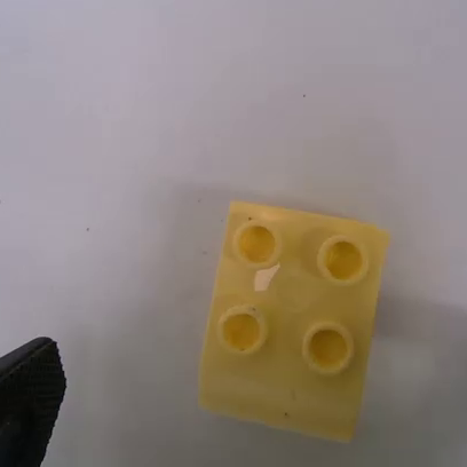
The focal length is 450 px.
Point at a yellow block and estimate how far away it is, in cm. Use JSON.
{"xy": [298, 277], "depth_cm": 8.8}
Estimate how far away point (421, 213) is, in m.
0.106
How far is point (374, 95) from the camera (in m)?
0.109
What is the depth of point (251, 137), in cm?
11.2
